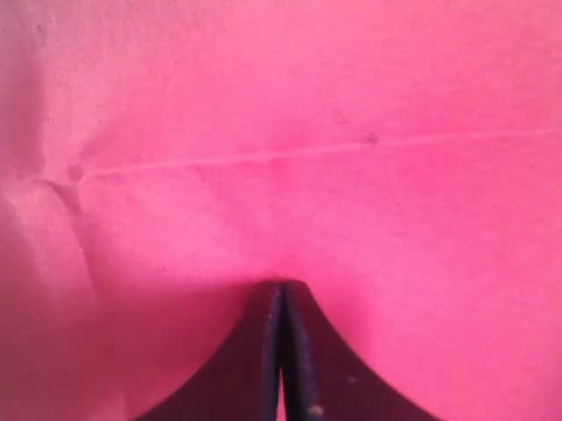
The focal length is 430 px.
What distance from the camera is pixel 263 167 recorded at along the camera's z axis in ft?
0.350

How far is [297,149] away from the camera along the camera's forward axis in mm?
106

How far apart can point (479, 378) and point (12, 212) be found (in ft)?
0.421

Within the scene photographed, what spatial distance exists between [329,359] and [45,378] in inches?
3.06

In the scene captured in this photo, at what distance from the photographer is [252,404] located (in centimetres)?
6.5

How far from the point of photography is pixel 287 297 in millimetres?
104

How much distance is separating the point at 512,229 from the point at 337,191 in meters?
0.048

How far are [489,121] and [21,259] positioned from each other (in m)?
0.120

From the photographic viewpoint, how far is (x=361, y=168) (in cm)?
10.9

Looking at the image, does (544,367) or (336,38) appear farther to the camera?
(544,367)

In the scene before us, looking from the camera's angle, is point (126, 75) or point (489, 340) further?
point (489, 340)

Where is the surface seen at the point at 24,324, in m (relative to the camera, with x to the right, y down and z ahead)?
(-0.063, 0.028, 0.110)

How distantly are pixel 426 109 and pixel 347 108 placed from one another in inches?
0.78

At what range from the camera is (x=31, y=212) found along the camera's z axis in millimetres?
105

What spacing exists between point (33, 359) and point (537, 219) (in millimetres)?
134

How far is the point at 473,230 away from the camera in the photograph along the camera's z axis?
0.377 feet

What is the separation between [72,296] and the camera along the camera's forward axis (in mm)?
111

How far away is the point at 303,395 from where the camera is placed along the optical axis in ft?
0.227

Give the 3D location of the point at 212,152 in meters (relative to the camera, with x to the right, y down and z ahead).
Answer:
(-0.017, -0.014, 0.105)

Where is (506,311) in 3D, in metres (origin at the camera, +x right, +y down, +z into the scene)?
(0.061, 0.027, 0.120)
